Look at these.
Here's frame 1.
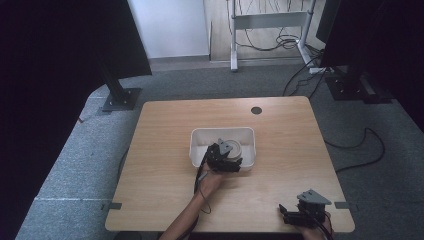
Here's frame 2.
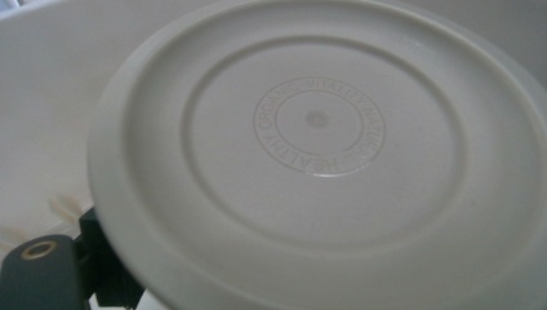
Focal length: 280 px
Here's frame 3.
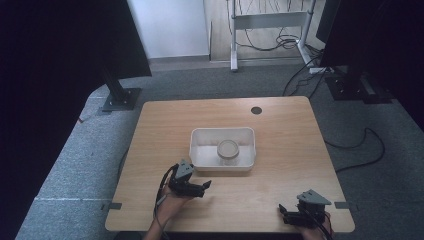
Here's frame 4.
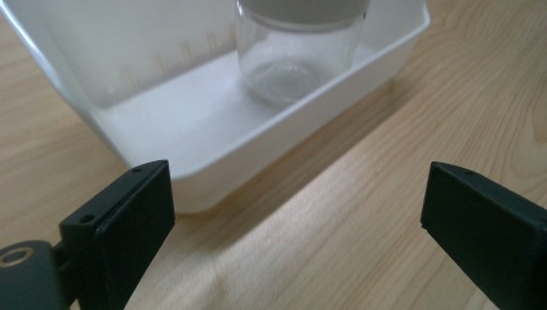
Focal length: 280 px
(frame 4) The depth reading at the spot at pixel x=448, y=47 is 11 inches.
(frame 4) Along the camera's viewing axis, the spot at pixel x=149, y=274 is 6 inches out.
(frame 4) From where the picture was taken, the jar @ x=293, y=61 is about 6 inches away.
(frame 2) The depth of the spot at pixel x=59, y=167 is 5 inches.
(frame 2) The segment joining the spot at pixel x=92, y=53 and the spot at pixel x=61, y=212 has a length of 3 inches.
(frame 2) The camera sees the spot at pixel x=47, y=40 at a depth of 4 inches.
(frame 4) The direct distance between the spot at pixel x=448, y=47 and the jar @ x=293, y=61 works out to 8 inches.
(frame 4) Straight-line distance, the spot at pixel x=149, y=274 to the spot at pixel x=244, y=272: 2 inches.
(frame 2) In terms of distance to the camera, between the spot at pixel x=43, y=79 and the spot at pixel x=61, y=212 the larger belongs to the spot at pixel x=61, y=212.
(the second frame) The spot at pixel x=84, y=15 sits 4 inches from the camera.
